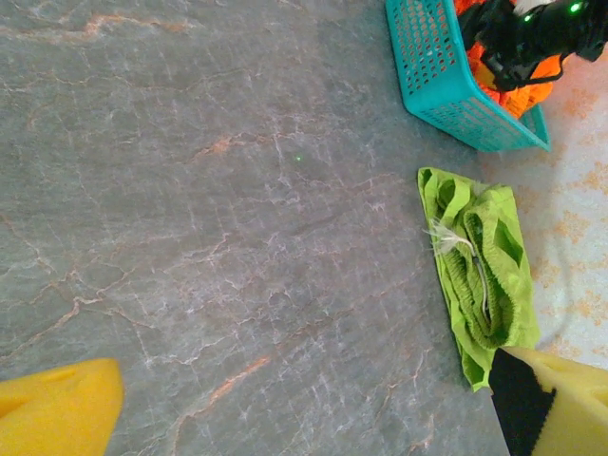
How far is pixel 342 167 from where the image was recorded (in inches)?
15.65

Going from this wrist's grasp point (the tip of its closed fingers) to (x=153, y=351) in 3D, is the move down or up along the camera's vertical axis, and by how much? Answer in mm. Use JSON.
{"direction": "down", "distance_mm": 40}

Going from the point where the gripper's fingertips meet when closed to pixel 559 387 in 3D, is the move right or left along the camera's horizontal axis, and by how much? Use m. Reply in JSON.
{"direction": "right", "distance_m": 0.048}

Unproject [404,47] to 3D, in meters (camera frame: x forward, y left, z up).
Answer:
(0.524, -0.148, 0.257)

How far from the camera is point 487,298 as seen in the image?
503mm

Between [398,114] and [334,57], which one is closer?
[334,57]

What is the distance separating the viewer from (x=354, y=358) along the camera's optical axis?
342 mm

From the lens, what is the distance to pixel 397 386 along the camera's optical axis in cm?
37.3

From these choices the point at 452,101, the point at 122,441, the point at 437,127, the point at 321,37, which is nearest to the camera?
the point at 122,441

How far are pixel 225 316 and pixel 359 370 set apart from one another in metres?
0.150

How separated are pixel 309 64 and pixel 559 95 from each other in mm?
551

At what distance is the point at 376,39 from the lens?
52.3cm

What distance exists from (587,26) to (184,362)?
0.477 metres

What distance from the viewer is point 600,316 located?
24.25 inches

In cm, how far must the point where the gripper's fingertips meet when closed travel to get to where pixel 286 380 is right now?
20.8

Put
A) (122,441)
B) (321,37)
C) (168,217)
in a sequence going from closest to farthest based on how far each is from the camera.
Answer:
(122,441), (168,217), (321,37)

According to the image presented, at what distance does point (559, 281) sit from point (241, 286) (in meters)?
0.640

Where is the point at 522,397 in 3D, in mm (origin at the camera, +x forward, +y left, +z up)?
(81, -49, -37)

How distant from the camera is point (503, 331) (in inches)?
18.87

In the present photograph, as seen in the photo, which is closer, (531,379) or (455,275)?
(531,379)

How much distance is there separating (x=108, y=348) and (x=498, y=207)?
586 mm

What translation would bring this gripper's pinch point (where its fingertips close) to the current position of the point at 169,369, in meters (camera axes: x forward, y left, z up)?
(0.135, 0.081, -0.052)

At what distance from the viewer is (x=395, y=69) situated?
542 millimetres

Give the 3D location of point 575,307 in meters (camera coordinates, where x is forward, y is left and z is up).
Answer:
(0.642, -0.479, -0.136)

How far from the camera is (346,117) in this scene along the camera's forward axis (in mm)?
426

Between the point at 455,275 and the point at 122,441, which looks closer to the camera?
the point at 122,441

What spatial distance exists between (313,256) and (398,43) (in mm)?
375
